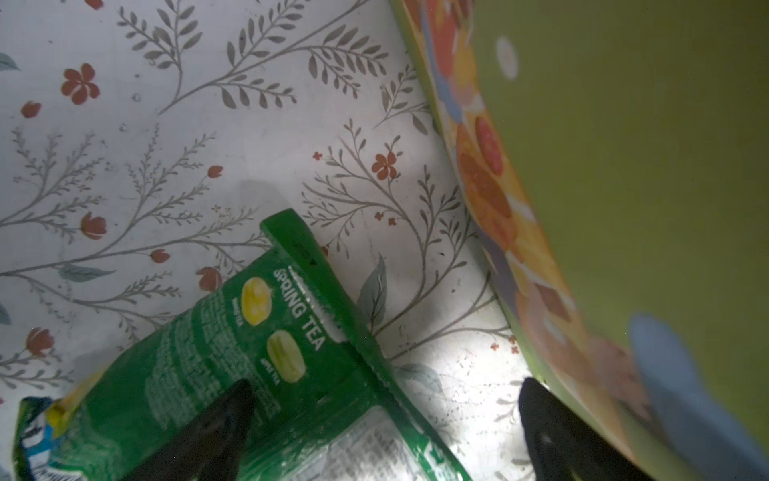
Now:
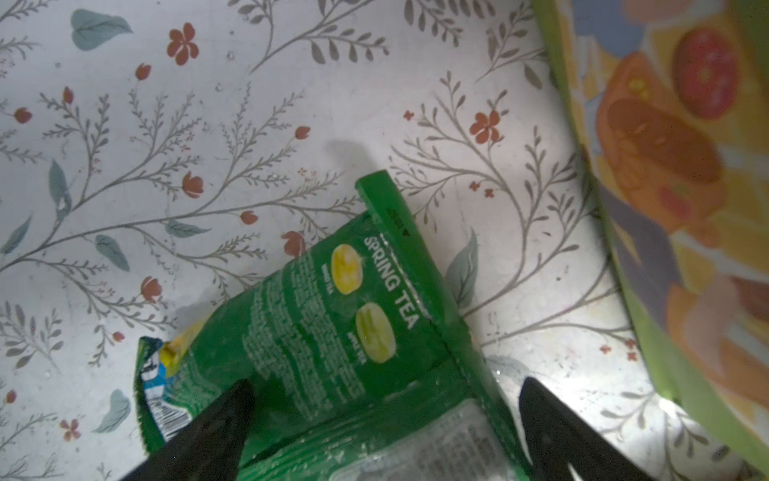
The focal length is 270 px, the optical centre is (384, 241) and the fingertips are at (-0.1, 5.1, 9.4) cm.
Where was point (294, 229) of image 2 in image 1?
[209, 264]
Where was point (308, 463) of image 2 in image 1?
out of view
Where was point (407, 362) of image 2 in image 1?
[317, 379]
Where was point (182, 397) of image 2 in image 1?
[72, 460]
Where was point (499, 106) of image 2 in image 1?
[395, 148]
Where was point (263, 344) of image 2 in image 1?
[166, 386]
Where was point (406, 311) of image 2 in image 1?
[313, 335]
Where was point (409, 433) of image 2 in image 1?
[323, 446]
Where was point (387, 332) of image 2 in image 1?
[296, 355]
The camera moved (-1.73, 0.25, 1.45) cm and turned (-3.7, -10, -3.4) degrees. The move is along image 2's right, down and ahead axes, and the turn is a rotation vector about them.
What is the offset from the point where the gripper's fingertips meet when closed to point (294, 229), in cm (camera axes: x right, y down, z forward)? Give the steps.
In image 1: (209, 264)
Lens distortion: small
With the camera's turn undone = (209, 264) rotated by (3.7, 10, 3.4) degrees = (270, 237)
Parallax in x = 270 - 294 = -24 px
Pixels from centre = 270 - 384 = -114 px
Depth = (focal length × move right - pixels from centre × move ahead) / parallax = (270 × (-1.73) - (-114) × 1.45) / (-24) = (-467.1 - (-165.3)) / (-24) = -301.8 / (-24) = 12.6 cm
Right of the camera = (x - centre x) × depth / focal length = (294 - 384) × 12.6 / 270 = -4.2 cm
Down from the camera = (y - centre y) × depth / focal length = (229 - 241) × 12.6 / 270 = -0.6 cm
Offset = (right, down, depth) - fingertips = (-4.2, -0.6, 12.6) - (-0.1, 5.1, 9.4) = (-4.1, -5.7, 3.2) cm
Between the fingers? no
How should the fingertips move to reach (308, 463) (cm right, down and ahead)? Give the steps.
In image 1: out of view, so can't triangulate
Depth ≈ 9.2 cm
Right of the camera ≈ -2.6 cm
Down from the camera ≈ 7.1 cm
Offset = (right, down, depth) - fingertips = (-2.6, 7.1, 9.2) - (-0.1, 5.1, 9.4) = (-2.5, 2.0, -0.2) cm
Between the fingers? maybe
